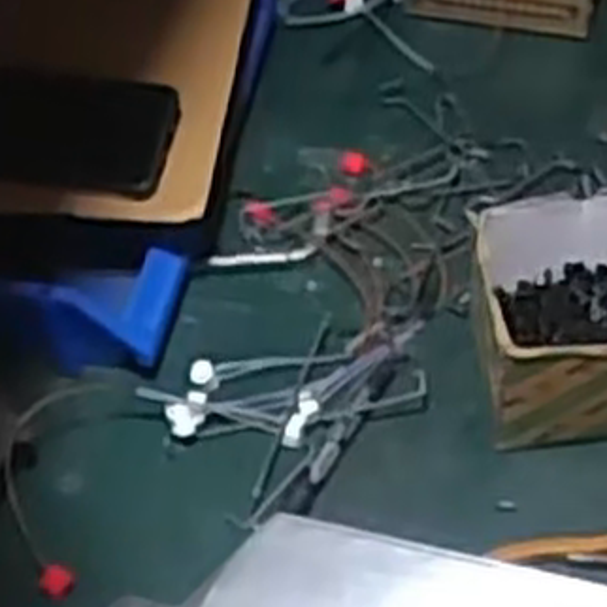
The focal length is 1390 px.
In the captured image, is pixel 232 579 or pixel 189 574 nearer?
pixel 232 579

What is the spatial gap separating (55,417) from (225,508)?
0.411ft

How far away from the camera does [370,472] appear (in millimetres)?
812

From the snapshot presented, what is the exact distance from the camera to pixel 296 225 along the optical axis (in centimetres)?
93.3

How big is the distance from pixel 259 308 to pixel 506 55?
0.297m

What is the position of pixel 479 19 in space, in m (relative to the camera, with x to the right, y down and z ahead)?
(0.136, -0.220, 1.065)

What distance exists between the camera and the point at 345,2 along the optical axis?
1.078m

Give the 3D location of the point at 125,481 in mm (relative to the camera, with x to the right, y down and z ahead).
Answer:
(-103, 104, 825)

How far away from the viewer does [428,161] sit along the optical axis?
3.185 feet

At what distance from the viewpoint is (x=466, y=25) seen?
107.1 cm

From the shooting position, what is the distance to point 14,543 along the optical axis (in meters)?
0.794

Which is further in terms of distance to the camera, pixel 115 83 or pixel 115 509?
pixel 115 83

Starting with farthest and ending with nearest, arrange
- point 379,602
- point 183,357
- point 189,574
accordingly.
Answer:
point 183,357 → point 189,574 → point 379,602

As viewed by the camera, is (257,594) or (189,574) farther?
(189,574)

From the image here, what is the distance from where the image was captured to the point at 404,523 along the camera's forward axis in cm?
78.8

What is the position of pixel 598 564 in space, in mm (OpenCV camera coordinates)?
(162, 144, 758)

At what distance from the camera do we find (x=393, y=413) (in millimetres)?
834

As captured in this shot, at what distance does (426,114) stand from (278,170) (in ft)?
0.382

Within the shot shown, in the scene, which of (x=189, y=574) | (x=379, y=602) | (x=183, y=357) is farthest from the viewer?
(x=183, y=357)

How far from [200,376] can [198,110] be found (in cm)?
16.8

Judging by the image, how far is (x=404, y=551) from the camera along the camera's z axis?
56.6 cm

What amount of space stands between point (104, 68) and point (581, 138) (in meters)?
0.336

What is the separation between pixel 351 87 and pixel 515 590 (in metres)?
0.556
